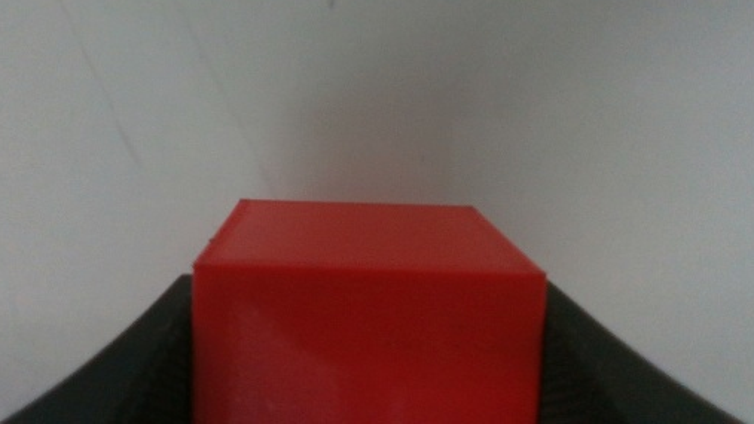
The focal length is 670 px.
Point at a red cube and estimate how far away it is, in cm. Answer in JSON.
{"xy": [369, 304], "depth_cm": 9.7}
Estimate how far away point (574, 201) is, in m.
0.159
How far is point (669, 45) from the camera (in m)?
0.154
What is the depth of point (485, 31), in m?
0.153
